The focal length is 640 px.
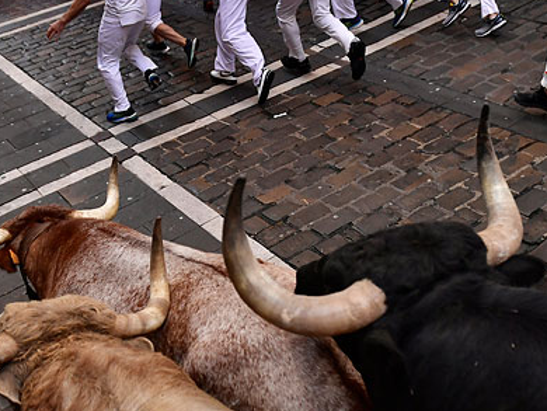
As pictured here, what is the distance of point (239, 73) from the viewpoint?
932cm

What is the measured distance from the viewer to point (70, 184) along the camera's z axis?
734cm

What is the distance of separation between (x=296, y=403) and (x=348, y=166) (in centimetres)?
415

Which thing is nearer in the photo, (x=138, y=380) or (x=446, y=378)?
(x=446, y=378)

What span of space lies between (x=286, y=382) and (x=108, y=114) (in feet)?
20.8

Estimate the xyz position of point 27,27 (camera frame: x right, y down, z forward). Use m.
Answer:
(-4.65, -3.35, 12.47)

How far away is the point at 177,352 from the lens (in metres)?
3.27

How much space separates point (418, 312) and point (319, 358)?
80cm

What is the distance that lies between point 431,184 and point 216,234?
2129mm

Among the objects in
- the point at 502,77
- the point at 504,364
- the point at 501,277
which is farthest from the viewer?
the point at 502,77

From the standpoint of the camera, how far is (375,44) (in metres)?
9.45

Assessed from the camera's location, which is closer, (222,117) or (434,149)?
(434,149)

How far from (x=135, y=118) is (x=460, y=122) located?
161 inches

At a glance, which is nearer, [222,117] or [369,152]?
[369,152]

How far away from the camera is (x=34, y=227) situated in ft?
14.8

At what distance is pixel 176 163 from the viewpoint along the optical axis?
24.2 ft

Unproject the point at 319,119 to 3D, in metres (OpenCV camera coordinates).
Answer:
(0.55, -1.02, 7.76)

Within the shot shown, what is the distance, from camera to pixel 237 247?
2.33 meters

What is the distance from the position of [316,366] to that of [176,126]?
5.73 metres

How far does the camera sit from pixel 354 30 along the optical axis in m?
9.98

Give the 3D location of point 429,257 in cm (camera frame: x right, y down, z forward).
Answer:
(59, 20, 240)

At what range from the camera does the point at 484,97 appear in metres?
7.56

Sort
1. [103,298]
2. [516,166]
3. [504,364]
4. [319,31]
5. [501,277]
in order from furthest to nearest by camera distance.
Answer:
[319,31]
[516,166]
[103,298]
[501,277]
[504,364]
